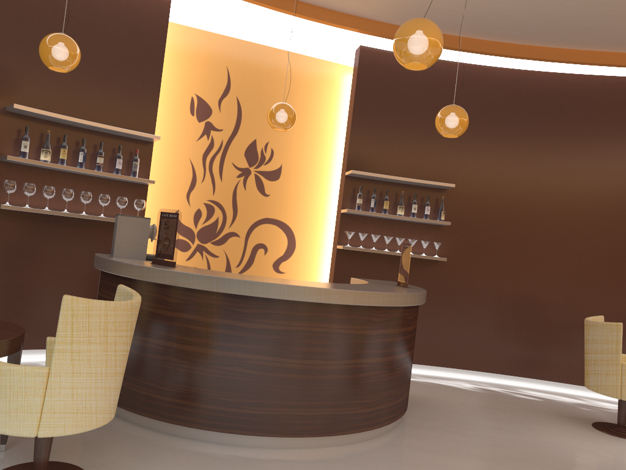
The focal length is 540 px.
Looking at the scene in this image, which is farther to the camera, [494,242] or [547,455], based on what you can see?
[494,242]

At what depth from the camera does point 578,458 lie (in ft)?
13.5

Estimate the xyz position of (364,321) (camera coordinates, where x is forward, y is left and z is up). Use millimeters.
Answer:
(3828, -360, -611)

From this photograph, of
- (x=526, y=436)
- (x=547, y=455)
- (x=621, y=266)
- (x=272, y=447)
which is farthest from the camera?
(x=621, y=266)

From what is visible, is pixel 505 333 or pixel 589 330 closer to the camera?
pixel 589 330

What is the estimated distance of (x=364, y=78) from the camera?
6444mm

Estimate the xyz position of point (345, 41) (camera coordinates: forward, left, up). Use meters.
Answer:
(6.57, -0.39, 2.35)

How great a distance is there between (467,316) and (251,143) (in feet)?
11.2

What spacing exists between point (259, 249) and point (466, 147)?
2835mm

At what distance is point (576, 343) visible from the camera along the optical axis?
6419mm

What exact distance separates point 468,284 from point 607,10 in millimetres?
3222

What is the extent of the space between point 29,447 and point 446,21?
5.53 metres

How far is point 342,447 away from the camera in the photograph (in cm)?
377

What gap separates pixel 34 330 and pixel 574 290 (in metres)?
5.88

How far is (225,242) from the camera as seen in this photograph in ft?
21.9

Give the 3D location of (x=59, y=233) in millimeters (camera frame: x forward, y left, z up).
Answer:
(5163, 2413, 15)

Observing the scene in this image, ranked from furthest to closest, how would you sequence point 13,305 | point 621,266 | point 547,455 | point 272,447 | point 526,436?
1. point 621,266
2. point 13,305
3. point 526,436
4. point 547,455
5. point 272,447

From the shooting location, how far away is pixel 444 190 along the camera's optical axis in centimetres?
657

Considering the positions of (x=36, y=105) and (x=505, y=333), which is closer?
(x=36, y=105)

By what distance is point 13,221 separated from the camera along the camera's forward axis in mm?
4901

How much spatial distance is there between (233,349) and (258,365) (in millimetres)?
189

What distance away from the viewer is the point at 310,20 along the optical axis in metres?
6.03

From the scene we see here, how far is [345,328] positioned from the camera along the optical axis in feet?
12.3
